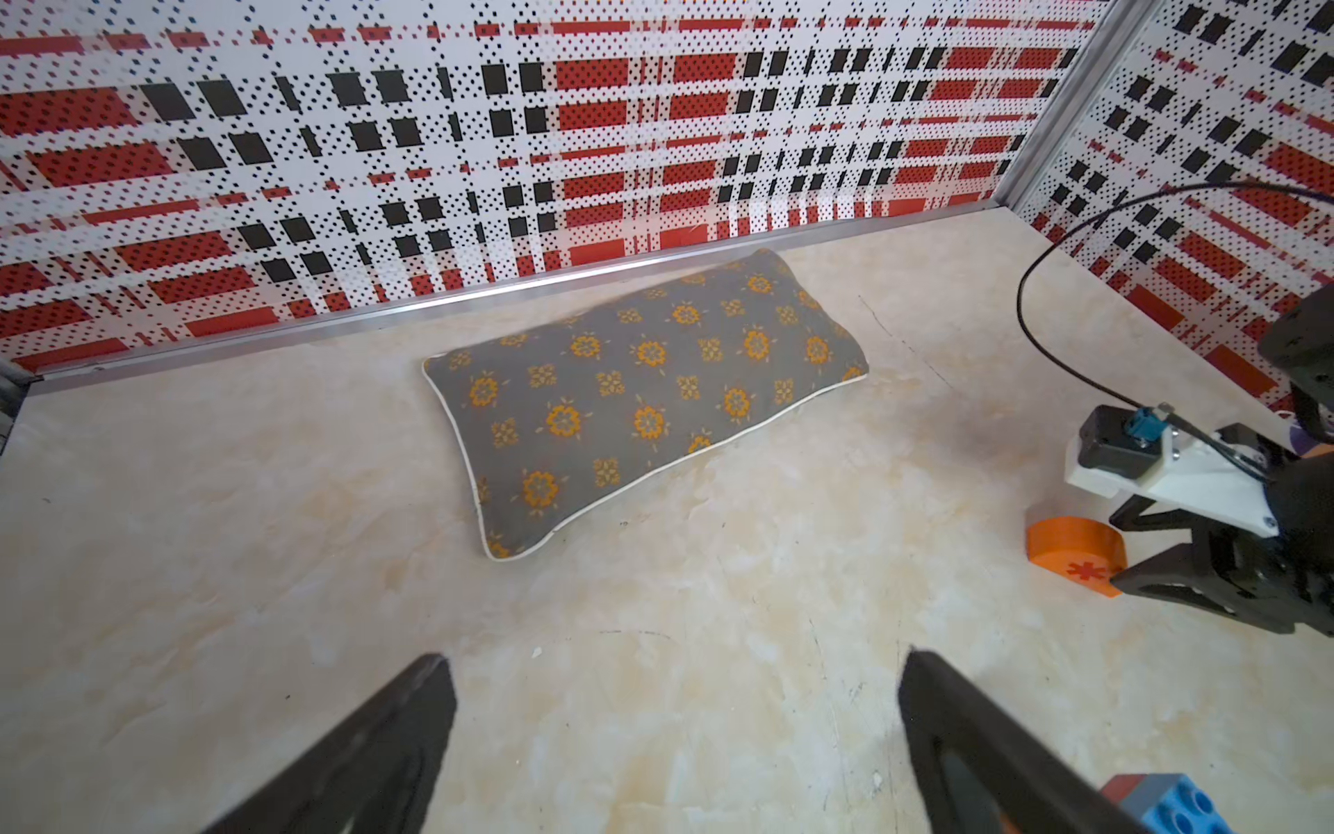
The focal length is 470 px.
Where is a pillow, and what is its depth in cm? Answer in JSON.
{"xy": [595, 397], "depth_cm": 35.0}
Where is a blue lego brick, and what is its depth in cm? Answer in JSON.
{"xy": [1169, 806], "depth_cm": 21.0}
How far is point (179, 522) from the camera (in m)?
0.324
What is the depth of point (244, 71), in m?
0.324
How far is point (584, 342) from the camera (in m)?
0.380
